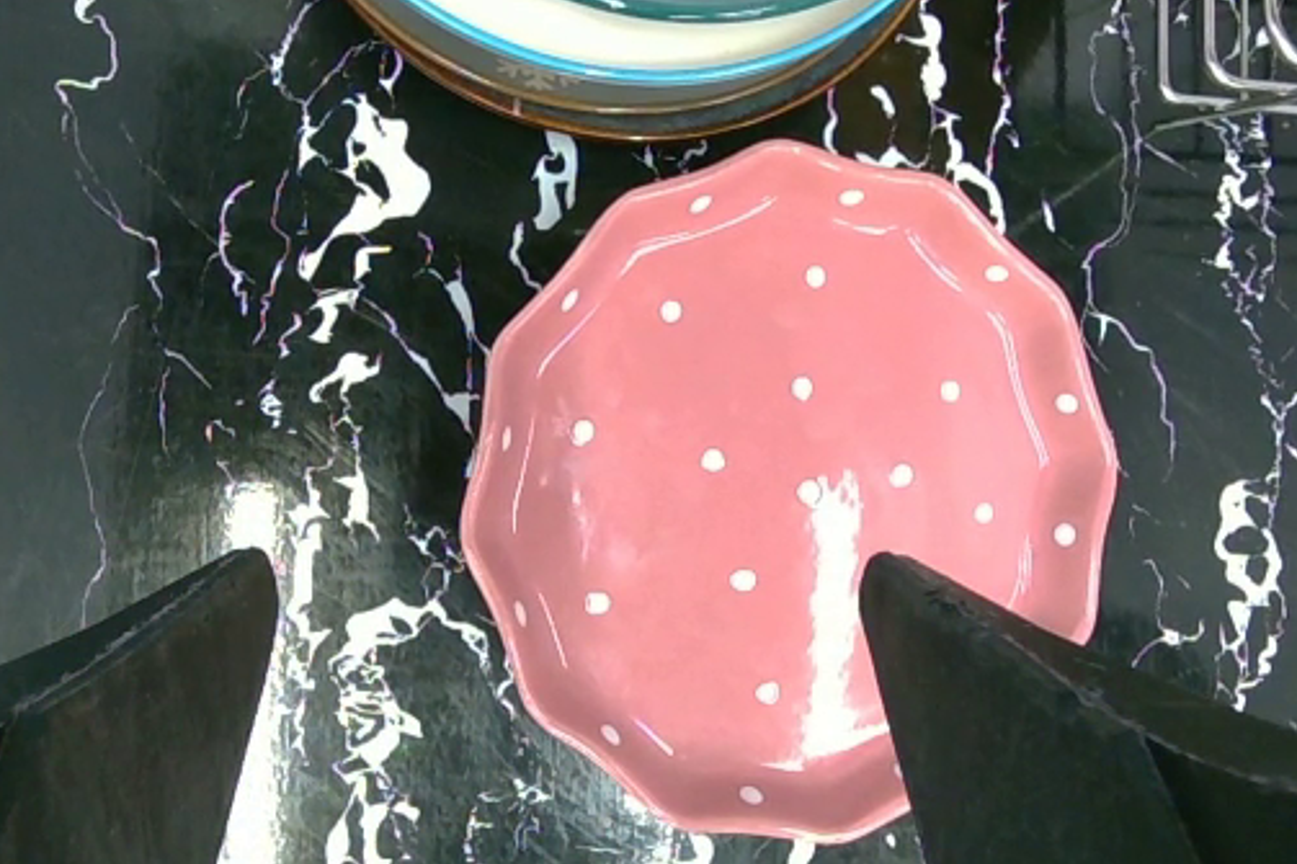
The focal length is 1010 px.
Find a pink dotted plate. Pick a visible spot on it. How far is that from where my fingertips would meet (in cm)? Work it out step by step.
Where the fingertips would meet: pixel (576, 576), depth ≈ 14.9 cm
Pink dotted plate: pixel (795, 370), depth ≈ 29.6 cm
Forward = object depth - fingertip depth = 29.6 - 14.9 = 14.7 cm
Right of the fingertips ≈ 6.3 cm
Down from the fingertips ≈ -4.1 cm
Total distance = √(forward² + right² + down²) = √(14.7² + 6.3² + (-4.1)²) = 16.5 cm
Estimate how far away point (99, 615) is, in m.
0.295
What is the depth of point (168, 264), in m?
0.299
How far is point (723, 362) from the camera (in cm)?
29.2
